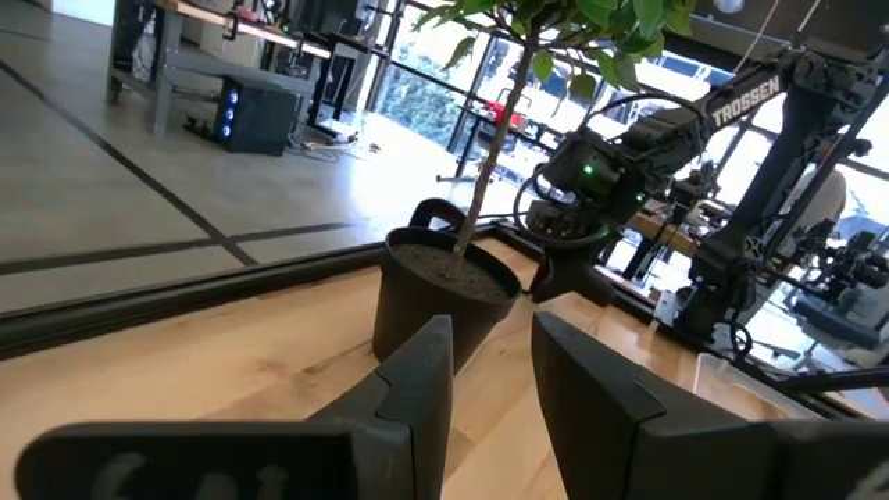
(1) For a straight-on approach to the potted plant, what lateral and vertical repositioning does the gripper need first? Measure in cm. Positive means right and down.
Solution: 8.0, -9.7
(2) Estimate how much forward motion is left before the fingertips come level with the potted plant. Measure in cm.
Solution: 23.1
(3) does the plant pot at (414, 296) fall within 30 cm of gripper tips
Answer yes or no.
Solution: Yes
